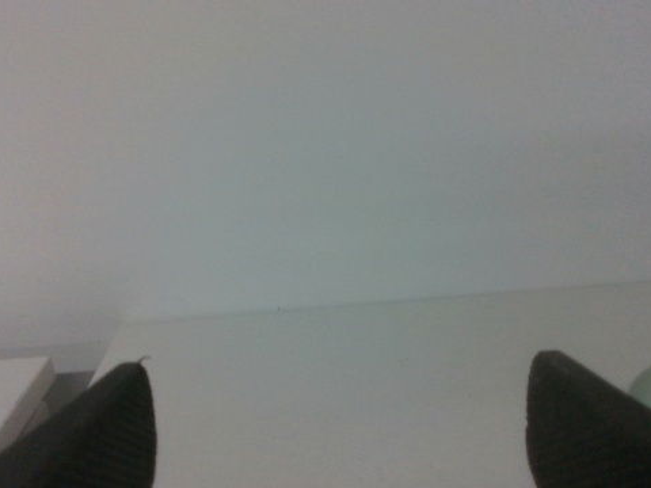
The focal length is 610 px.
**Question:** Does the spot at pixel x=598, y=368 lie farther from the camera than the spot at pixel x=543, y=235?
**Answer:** no

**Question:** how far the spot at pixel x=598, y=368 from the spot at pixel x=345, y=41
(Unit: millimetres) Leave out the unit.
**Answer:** 368

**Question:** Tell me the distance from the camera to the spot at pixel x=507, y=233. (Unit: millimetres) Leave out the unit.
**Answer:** 659

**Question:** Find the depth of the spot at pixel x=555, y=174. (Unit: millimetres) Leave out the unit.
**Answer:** 634

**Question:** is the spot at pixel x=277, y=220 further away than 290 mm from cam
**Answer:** yes

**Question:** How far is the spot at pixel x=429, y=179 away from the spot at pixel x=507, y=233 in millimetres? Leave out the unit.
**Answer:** 109

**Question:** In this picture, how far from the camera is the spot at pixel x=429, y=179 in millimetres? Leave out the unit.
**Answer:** 630

